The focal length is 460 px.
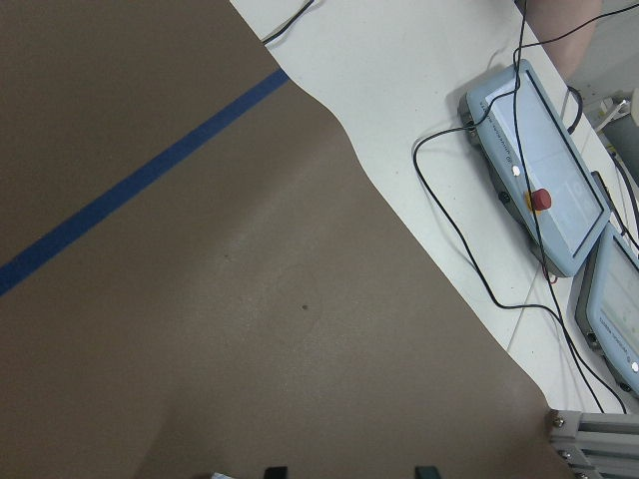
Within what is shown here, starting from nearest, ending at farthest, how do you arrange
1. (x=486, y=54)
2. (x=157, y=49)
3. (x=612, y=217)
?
(x=157, y=49) → (x=486, y=54) → (x=612, y=217)

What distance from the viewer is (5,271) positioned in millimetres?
204

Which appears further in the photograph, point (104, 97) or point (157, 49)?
point (157, 49)

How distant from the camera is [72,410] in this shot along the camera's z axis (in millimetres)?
206

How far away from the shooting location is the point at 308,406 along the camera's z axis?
0.901ft

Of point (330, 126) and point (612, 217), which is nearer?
point (330, 126)

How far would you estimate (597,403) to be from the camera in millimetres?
660

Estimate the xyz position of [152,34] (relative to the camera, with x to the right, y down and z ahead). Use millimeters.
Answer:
(-100, -123, 275)

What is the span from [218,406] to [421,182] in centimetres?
39.4

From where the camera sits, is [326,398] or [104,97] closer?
[104,97]

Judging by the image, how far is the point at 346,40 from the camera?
0.54 metres

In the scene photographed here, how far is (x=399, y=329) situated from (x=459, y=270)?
25.4cm

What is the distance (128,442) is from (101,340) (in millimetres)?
49

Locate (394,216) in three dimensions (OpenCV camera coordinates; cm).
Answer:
(5.8, -2.0, 35.9)

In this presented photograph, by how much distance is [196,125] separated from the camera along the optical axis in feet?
0.91

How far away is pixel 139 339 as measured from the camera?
0.23 m

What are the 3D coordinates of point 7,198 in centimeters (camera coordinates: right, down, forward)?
(-14.3, -2.0, 21.1)

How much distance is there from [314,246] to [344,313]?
0.160 feet

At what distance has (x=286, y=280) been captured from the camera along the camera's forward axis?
0.29 metres

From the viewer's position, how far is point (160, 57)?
0.28 m

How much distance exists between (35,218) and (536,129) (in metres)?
0.68

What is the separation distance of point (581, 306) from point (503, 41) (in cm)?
44.7

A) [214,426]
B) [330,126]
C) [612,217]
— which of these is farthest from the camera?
[612,217]
